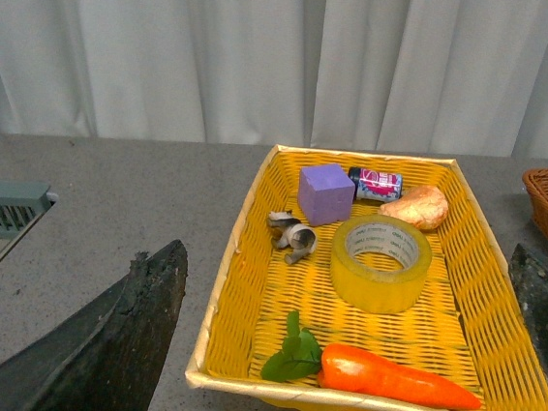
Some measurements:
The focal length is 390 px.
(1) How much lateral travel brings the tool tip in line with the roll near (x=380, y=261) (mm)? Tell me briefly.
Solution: From here, 78 millimeters to the right.
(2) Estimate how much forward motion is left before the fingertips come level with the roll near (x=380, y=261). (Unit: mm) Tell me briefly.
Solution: Around 289 millimeters to go.
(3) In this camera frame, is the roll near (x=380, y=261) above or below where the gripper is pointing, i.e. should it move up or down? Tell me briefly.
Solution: Go down to aim at the roll near (x=380, y=261).
